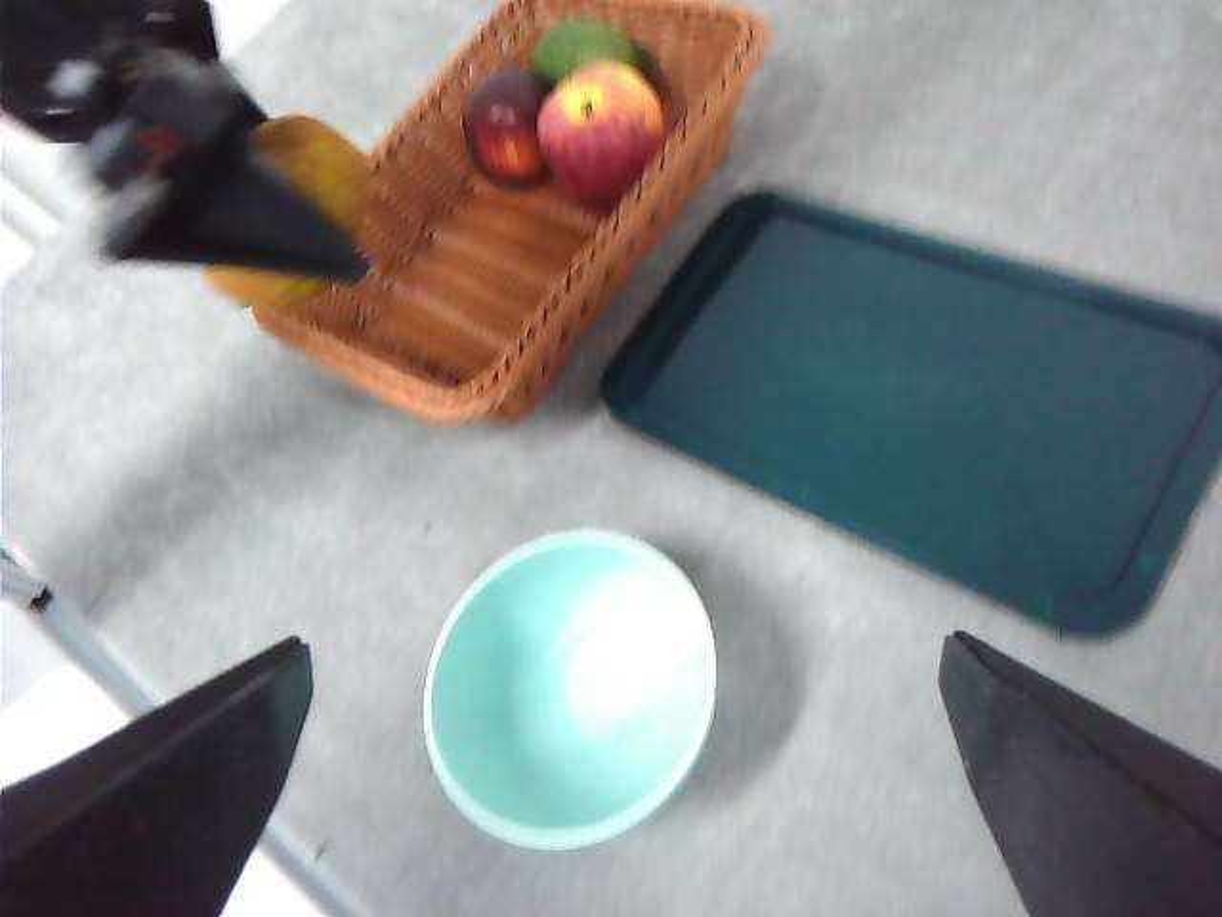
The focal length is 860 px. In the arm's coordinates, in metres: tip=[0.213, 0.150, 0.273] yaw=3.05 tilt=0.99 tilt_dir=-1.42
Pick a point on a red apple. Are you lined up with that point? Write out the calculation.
Red apple: at (602, 125)
Where the gripper would land if lowered straight down: (849, 882)
Gap right in the picture ~ -0.068 m
Gap up in the picture ~ 0.348 m
Picture right, in the arm's axes = (cos(yaw), sin(yaw)) = (cos(3.05), sin(3.05)) = (-0.996, 0.091)
Picture up, in the arm's axes = (-sin(yaw), cos(yaw)) = (-0.091, -0.996)
Move = gap right * picture right + gap up * picture up = -0.068 * (-0.996, 0.091) + 0.348 * (-0.091, -0.996) = (0.036, -0.353) m
New position = tip + move = (0.213, 0.150) + (0.036, -0.353) = (0.249, -0.203) m
Length of the move = sqrt(0.036**2 + (-0.353)**2) = 0.355 m
Lined up (within 0.02 m)? 0.355 >= 0.02, so no
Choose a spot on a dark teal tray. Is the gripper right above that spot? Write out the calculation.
Dark teal tray: at (938, 411)
Where the gripper would land if lowered straight down: (849, 882)
Gap right in the picture ~ 0.067 m
Gap up in the picture ~ 0.191 m
Picture right, in the arm's axes = (cos(yaw), sin(yaw)) = (cos(3.05), sin(3.05)) = (-0.996, 0.091)
Picture up, in the arm's axes = (-sin(yaw), cos(yaw)) = (-0.091, -0.996)
Move = gap right * picture right + gap up * picture up = 0.067 * (-0.996, 0.091) + 0.191 * (-0.091, -0.996) = (-0.084, -0.184) m
New position = tip + move = (0.213, 0.150) + (-0.084, -0.184) = (0.129, -0.034) m
Length of the move = sqrt((-0.084)**2 + (-0.184)**2) = 0.202 m
Lined up (within 0.02 m)? 0.202 >= 0.02, so no
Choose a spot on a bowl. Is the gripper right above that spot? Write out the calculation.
Bowl: at (569, 690)
Where the gripper would land if lowered straight down: (849, 882)
Gap right in the picture ~ -0.113 m
Gap up in the picture ~ 0.081 m
Picture right, in the arm's axes = (cos(yaw), sin(yaw)) = (cos(3.05), sin(3.05)) = (-0.996, 0.091)
Picture up, in the arm's axes = (-sin(yaw), cos(yaw)) = (-0.091, -0.996)
Move = gap right * picture right + gap up * picture up = -0.113 * (-0.996, 0.091) + 0.081 * (-0.091, -0.996) = (0.105, -0.091) m
New position = tip + move = (0.213, 0.150) + (0.105, -0.091) = (0.318, 0.059) m
Length of the move = sqrt(0.105**2 + (-0.091)**2) = 0.139 m
Lined up (within 0.02 m)? 0.139 >= 0.02, so no
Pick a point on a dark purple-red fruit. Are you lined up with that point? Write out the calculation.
Dark purple-red fruit: at (505, 121)
Where the gripper would land if lowered straight down: (849, 882)
Gap right in the picture ~ -0.131 m
Gap up in the picture ~ 0.388 m
Picture right, in the arm's axes = (cos(yaw), sin(yaw)) = (cos(3.05), sin(3.05)) = (-0.996, 0.091)
Picture up, in the arm's axes = (-sin(yaw), cos(yaw)) = (-0.091, -0.996)
Move = gap right * picture right + gap up * picture up = -0.131 * (-0.996, 0.091) + 0.388 * (-0.091, -0.996) = (0.095, -0.398) m
New position = tip + move = (0.213, 0.150) + (0.095, -0.398) = (0.308, -0.248) m
Length of the move = sqrt(0.095**2 + (-0.398)**2) = 0.409 m
Lined up (within 0.02 m)? 0.409 >= 0.02, so no
